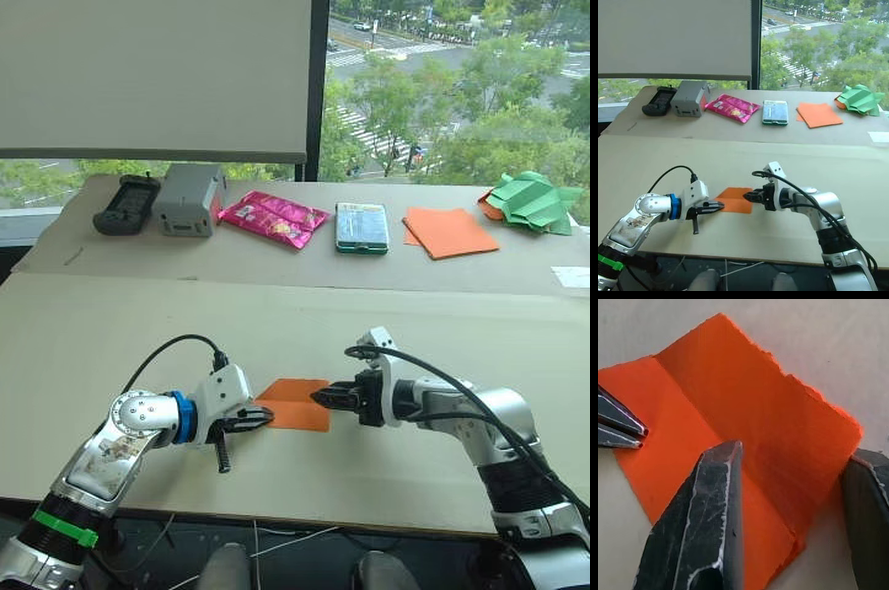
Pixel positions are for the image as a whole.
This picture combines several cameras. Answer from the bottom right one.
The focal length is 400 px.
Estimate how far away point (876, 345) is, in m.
0.12
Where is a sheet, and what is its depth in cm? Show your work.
Pixel: (732, 401)
Edge pixels: (648, 516), (780, 369)
Size in pixels = √((780 − 648)² + (516 − 369)²) = 198 px
True size ≈ 6.8 cm
Depth = focal length × true size / size in pixels = 400 × 6.8 / 198 = 13.7 cm
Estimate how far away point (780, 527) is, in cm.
10.3
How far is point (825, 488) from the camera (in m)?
0.10
